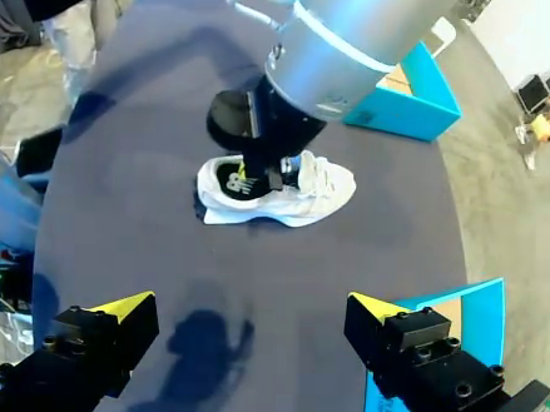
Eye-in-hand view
(1) What's the depth to the shoe at (317, 192)? A rough figure will do.
Solution: approx. 425 millimeters
(2) Depth of the spot at pixel (361, 150) from the viewer? A rough figure will do.
Solution: approx. 576 millimeters
(3) is the spot at pixel (424, 211) further away than 440 millimeters from cam
Reply YES or NO.
Solution: YES
(4) camera to the spot at pixel (75, 292) distance pls
A rough figure will do.
Solution: approx. 346 millimeters
(5) How long would a straight line from the spot at pixel (224, 152) to the spot at pixel (424, 211) be? A rough figure will do.
Solution: approx. 480 millimeters
(6) Which is at a greater distance from the camera, the spot at pixel (311, 188) or the spot at pixel (224, 152)?
Solution: the spot at pixel (224, 152)
